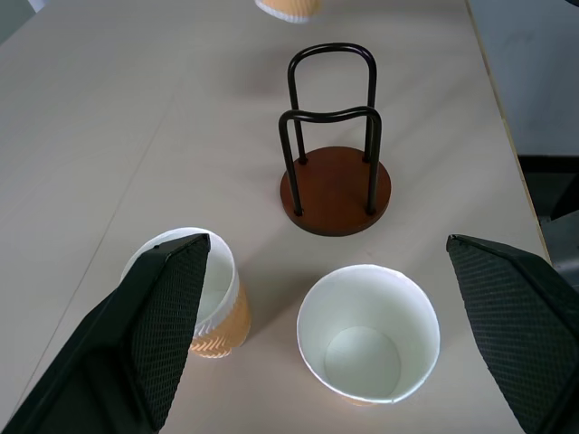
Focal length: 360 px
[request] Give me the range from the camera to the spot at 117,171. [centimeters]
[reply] 40.6 cm.
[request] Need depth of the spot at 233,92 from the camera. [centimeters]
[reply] 45.9 cm.
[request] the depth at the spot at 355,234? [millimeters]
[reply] 319 mm.
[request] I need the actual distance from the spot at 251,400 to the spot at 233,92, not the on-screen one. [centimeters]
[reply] 36.1 cm.
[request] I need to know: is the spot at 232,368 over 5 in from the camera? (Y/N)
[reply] Y.
